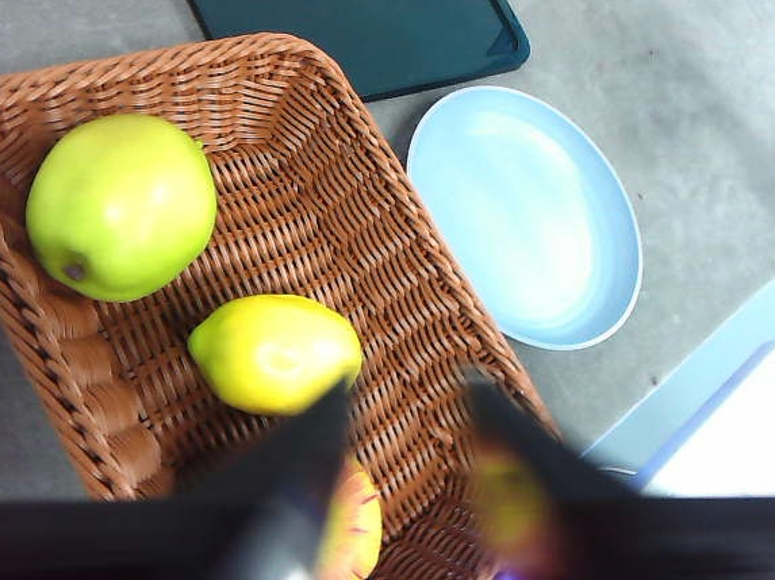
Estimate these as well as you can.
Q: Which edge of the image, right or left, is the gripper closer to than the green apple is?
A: Right.
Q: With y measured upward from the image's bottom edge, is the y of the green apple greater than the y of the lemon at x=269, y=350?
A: Yes.
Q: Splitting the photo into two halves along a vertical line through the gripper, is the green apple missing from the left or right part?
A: Right.
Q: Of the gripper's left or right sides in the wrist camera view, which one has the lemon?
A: Left.
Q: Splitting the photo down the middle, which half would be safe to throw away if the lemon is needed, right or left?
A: Right.
